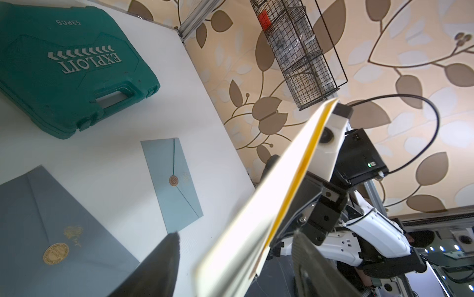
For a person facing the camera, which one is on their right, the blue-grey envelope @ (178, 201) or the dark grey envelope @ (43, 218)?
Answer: The dark grey envelope.
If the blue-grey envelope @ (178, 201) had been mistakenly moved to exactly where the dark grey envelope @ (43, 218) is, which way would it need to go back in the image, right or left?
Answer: Right.
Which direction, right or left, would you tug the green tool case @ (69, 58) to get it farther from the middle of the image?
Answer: Left.
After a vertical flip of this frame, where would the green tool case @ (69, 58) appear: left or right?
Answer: Left.
